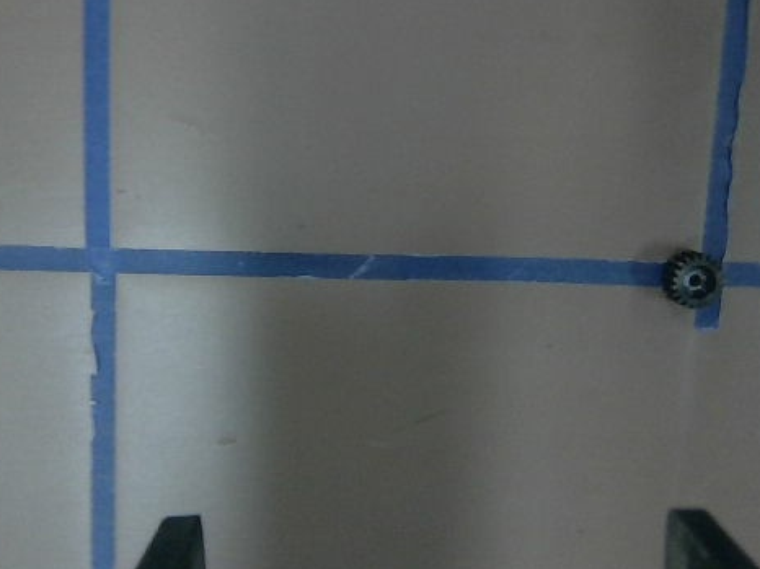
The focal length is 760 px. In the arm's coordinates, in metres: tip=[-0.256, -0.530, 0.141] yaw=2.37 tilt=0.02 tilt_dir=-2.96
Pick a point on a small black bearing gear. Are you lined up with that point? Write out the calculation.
Small black bearing gear: pixel (690, 282)
Going straight down, the gripper lands at: (400, 361)
Gap right in the picture ≈ 0.114 m
Gap up in the picture ≈ 0.030 m
Picture right, in the arm's axes = (cos(yaw), sin(yaw)) = (cos(2.37), sin(2.37)) = (-0.717, 0.697)
Picture up, in the arm's axes = (-sin(yaw), cos(yaw)) = (-0.697, -0.717)
Move = gap right · picture right + gap up · picture up = 0.114 · (-0.717, 0.697) + 0.030 · (-0.697, -0.717) = (-0.103, 0.058) m
New position = tip + move = (-0.256, -0.530) + (-0.103, 0.058) = (-0.359, -0.472) m
Distance to move = √((-0.103)² + 0.058²) = 0.118 m
Lined up (within 0.02 m)? 0.118 ≥ 0.02, so no
